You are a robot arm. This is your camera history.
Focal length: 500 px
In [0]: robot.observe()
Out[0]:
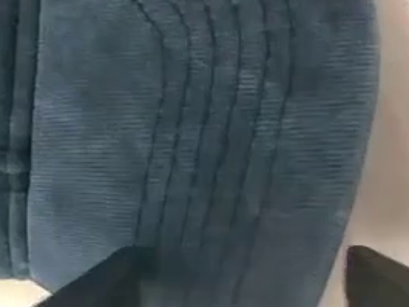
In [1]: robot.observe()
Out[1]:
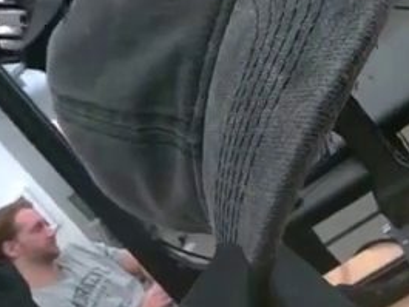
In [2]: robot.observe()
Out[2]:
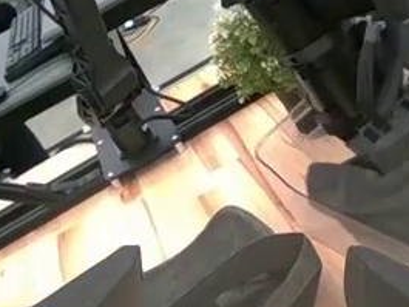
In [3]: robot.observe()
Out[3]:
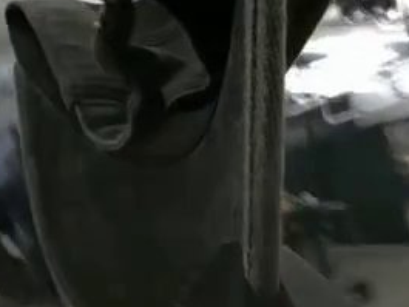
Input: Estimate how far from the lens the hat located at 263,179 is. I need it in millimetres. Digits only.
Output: 86
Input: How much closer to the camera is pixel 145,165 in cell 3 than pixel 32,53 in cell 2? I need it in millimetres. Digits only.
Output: 918
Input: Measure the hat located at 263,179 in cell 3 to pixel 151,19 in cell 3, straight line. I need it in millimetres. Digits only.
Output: 96
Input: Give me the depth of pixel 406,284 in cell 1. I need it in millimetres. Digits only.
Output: 714
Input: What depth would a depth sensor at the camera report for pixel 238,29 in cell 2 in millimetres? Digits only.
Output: 533
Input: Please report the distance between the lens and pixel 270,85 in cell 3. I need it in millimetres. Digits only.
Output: 85
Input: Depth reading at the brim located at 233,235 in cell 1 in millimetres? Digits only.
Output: 110
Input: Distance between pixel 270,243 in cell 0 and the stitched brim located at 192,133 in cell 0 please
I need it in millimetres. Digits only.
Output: 28
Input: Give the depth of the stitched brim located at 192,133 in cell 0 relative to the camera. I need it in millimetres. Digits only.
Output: 100
